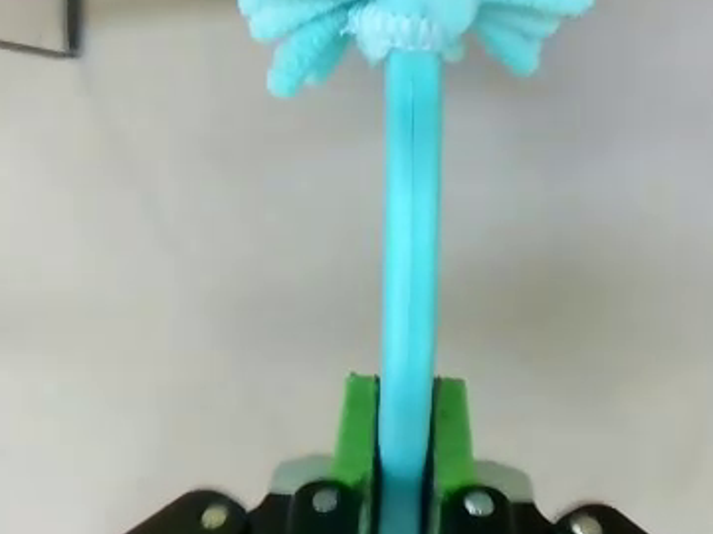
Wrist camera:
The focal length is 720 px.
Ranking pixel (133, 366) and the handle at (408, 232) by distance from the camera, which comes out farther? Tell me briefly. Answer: It's pixel (133, 366).
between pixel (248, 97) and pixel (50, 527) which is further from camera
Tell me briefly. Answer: Pixel (50, 527) lies farther out.
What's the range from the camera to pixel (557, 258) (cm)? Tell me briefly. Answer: Close to 33.1cm.
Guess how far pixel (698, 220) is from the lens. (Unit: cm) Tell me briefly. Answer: It's roughly 30.4cm from the lens.
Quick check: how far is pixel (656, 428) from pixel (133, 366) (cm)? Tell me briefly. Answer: Around 30.2cm, point to point.
